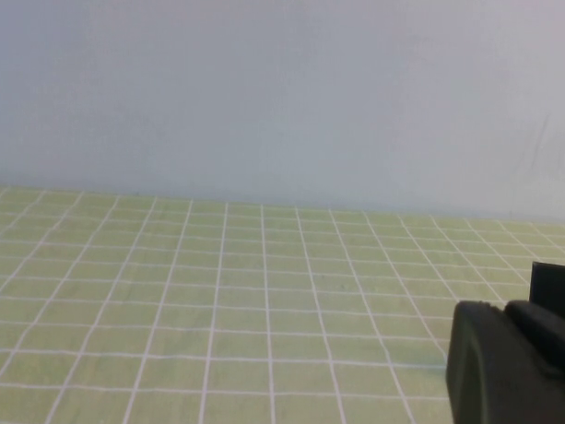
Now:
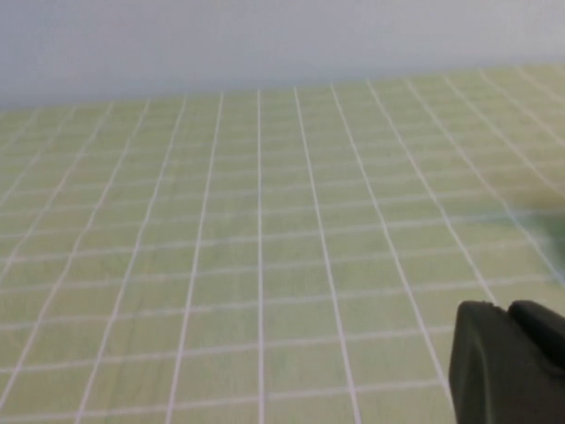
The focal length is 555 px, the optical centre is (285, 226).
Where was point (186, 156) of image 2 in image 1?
[147, 262]
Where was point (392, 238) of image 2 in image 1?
[337, 376]
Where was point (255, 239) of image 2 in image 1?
[204, 358]
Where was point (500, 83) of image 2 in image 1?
[449, 238]
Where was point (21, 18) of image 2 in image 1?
[11, 108]
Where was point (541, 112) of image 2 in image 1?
[484, 272]
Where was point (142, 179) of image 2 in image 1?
[99, 279]
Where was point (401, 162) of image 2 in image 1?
[353, 300]
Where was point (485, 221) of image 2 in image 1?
[426, 372]
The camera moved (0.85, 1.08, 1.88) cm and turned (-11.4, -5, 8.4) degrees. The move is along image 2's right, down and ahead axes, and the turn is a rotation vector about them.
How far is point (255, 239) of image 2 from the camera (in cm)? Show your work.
Same point in image 1: (204, 358)
Lens distortion: small
Corrected for the turn = (204, 358) rotated by (11.4, 5, -8.4) degrees = (266, 251)
Disparity in y = 251 - 239 = 12 px
Pixels from centre = 251 - 226 = 25 px
Depth = (focal length · move down - pixels from centre · move ahead) / disparity = (555 · 1.08 - 25 · 1.88) / 12 = (599.4 - 47) / 12 = 552.4 / 12 = 46.0 cm
